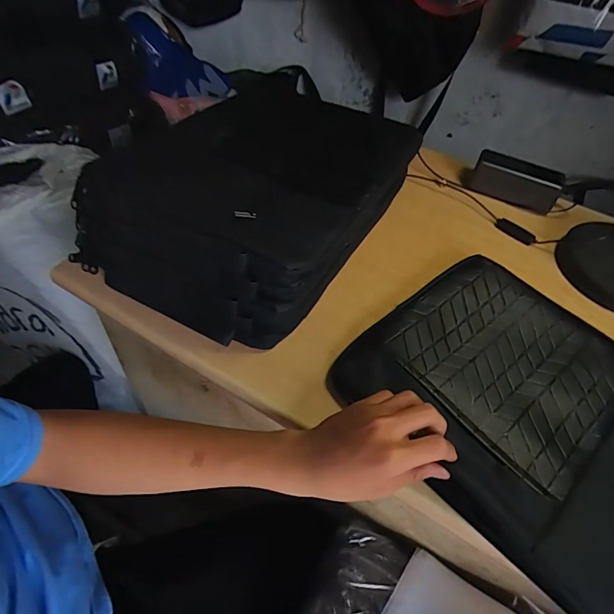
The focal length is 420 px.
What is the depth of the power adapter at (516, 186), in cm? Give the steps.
Edge pixels: (474, 168), (559, 196)
Actual size ≈ 13.9 cm
Apparent size = √((559 − 474)² + (196 − 168)²) = 89 px
Depth = focal length × actual size / apparent size = 420 × 13.9 / 89 = 65.6 cm
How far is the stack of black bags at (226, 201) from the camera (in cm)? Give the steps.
Edge pixels: (82, 167), (326, 289)
Actual size ≈ 34.1 cm
Apparent size = √((326 − 82)² + (289 − 167)²) = 273 px
Depth = focal length × actual size / apparent size = 420 × 34.1 / 273 = 52.5 cm
